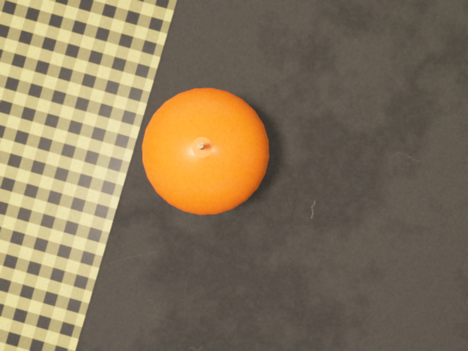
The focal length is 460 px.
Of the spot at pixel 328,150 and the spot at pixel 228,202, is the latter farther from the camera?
no
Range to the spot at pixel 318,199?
about 25.8 cm
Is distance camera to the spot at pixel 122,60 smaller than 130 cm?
yes
